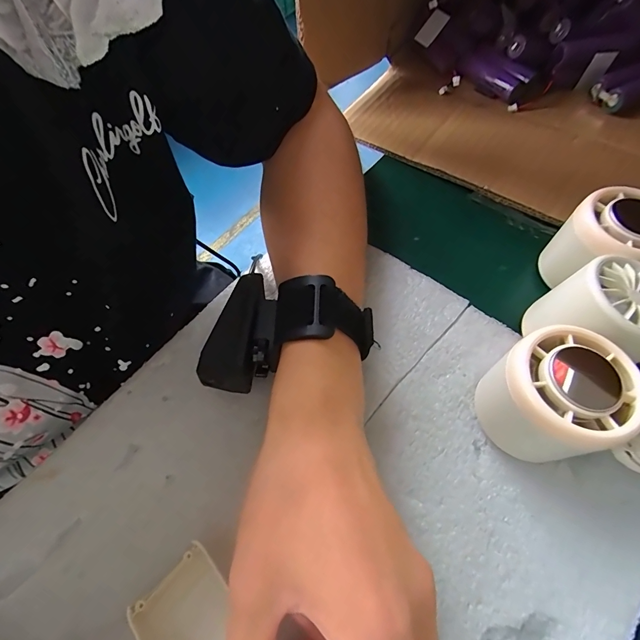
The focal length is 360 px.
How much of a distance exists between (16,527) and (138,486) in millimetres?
64

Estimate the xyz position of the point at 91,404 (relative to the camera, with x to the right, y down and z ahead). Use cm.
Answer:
(-15.6, 5.8, 24.6)

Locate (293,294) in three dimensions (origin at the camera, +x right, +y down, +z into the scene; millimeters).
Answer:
(-14, -13, 189)

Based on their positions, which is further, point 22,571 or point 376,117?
point 376,117

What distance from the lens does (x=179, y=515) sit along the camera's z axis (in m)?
0.195

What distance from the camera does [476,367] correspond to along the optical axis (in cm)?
21.7

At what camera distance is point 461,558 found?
178 millimetres

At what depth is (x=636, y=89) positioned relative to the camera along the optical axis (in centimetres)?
32.2

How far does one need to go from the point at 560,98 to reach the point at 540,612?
395 millimetres

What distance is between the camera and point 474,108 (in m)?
0.333

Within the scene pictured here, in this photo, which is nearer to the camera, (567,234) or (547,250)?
(567,234)

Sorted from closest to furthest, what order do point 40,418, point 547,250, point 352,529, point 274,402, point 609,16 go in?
point 352,529
point 274,402
point 40,418
point 547,250
point 609,16

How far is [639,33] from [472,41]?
0.452ft

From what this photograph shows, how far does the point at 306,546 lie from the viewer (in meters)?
0.129

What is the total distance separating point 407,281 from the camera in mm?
250

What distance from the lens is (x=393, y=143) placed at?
317 mm

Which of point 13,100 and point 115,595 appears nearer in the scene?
point 13,100

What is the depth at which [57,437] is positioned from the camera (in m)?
0.234

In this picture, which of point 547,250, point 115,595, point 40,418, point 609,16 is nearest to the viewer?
point 115,595

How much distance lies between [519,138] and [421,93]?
0.105m

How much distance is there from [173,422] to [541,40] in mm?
447

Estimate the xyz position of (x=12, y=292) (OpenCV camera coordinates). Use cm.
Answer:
(-16.5, -1.5, 19.2)
